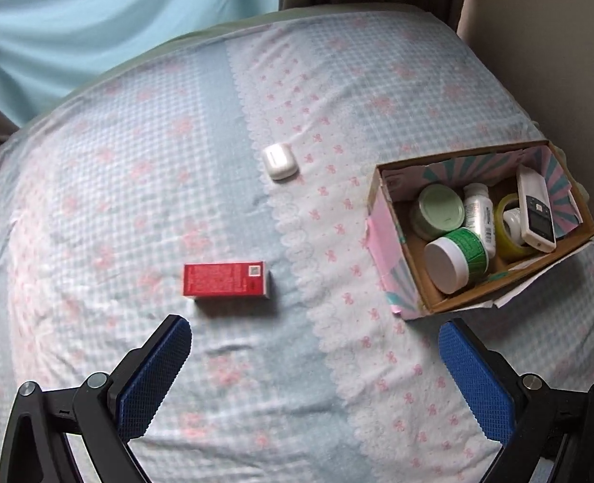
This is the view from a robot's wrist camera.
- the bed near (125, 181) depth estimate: 44.3 cm
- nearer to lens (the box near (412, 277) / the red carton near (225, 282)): The box
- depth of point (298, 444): 29.8 cm
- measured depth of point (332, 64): 50.8 cm
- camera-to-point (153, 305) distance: 37.4 cm
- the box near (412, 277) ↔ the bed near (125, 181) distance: 46.7 cm
